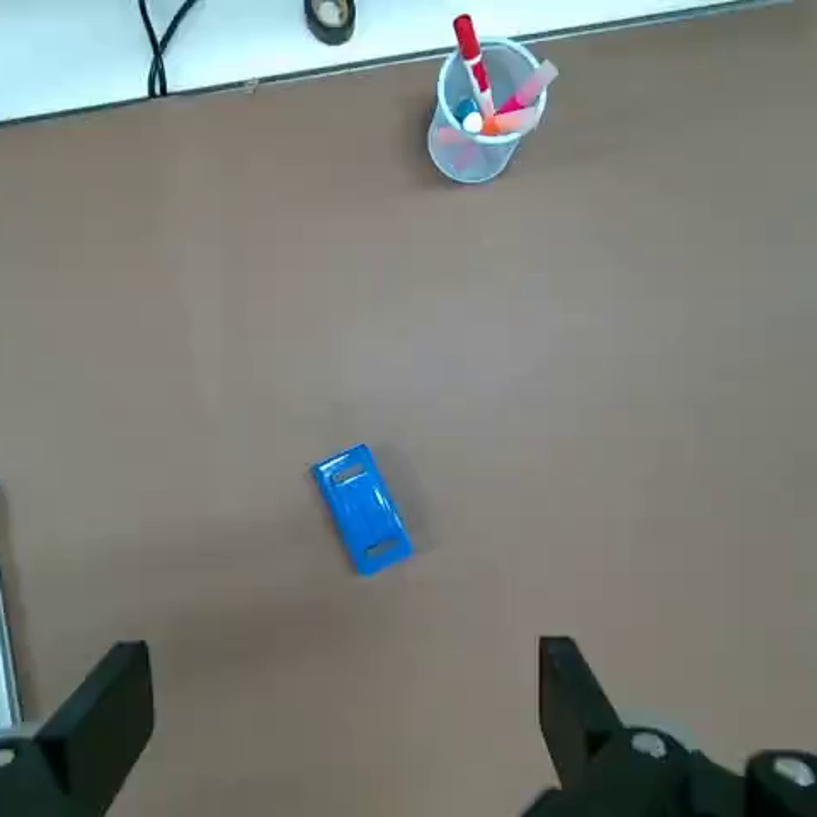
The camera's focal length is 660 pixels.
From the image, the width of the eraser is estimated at 2.2 inches.
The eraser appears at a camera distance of 22.7 inches.
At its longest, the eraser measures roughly 4.3 inches.
